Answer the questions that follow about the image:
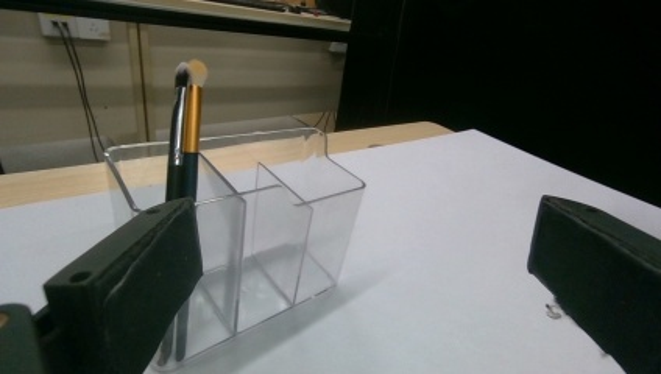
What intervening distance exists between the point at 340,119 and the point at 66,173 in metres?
1.287

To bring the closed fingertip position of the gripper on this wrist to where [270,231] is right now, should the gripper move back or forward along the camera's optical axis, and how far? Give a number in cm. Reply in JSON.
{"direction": "forward", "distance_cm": 5.7}

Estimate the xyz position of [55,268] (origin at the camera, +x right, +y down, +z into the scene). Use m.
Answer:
(-0.178, 0.053, 0.216)

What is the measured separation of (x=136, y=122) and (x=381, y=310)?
1.386 metres

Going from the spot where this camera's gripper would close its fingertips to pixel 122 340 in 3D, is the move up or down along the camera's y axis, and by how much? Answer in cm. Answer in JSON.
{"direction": "down", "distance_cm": 1.9}

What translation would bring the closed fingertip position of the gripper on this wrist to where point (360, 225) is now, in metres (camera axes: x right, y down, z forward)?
(0.019, 0.029, 0.209)

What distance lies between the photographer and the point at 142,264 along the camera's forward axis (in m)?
0.065

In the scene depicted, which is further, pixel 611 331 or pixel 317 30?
pixel 317 30

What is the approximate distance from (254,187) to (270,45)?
1.517 meters

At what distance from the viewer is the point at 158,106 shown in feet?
4.450

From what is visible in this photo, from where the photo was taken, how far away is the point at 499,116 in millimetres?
1195

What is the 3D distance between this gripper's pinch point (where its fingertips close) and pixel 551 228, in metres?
0.054

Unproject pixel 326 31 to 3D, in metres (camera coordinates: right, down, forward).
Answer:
(-0.016, -0.571, 1.242)

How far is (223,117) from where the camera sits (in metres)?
1.600

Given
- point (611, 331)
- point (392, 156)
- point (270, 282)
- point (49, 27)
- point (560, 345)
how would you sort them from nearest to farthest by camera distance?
point (611, 331) < point (270, 282) < point (560, 345) < point (392, 156) < point (49, 27)

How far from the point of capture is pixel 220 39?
1404 mm

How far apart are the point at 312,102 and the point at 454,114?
0.867 metres

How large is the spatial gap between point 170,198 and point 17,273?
0.420 feet

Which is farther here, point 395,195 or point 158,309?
point 395,195

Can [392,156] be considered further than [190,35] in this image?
No

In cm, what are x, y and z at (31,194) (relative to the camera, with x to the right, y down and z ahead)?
(-27.5, 0.7, 30.8)

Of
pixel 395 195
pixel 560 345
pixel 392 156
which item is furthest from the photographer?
pixel 392 156

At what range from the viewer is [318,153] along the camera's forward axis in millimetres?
235

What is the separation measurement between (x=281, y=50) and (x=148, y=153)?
5.261ft

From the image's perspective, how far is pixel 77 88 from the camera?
112.4 centimetres

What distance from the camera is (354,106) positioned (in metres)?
1.548

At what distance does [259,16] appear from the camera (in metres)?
1.391
